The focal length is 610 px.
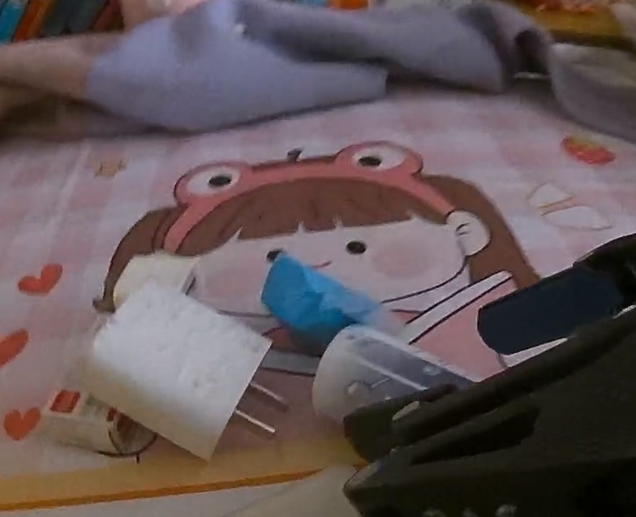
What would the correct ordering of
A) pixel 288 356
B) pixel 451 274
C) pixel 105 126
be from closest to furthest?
1. pixel 288 356
2. pixel 451 274
3. pixel 105 126

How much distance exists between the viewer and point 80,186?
0.357 metres

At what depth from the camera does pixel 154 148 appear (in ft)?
1.268

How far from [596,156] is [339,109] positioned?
17.6 centimetres

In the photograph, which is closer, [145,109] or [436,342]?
[436,342]

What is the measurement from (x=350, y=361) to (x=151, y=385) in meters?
0.063

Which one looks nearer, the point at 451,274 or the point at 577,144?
the point at 451,274

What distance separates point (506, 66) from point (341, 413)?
0.344 metres

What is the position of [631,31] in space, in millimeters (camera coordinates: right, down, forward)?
(256, -207, 440)

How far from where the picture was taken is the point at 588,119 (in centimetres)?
40.1

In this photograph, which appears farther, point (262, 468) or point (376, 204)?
point (376, 204)

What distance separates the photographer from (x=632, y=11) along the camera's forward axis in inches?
17.16

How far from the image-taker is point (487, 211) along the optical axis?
30.9cm

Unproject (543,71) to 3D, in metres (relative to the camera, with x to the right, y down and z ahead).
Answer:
(0.166, -0.149, 0.423)

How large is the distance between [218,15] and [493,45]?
201mm

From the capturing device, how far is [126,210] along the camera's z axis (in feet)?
1.073

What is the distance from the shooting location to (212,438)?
0.598 feet

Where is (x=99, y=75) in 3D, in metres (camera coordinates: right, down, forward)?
(-0.140, -0.125, 0.364)

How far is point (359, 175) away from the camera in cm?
34.1

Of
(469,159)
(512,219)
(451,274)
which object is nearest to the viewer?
(451,274)

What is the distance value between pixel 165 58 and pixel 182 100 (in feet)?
0.101

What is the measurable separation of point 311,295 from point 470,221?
0.395 feet

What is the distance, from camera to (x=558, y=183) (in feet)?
1.097
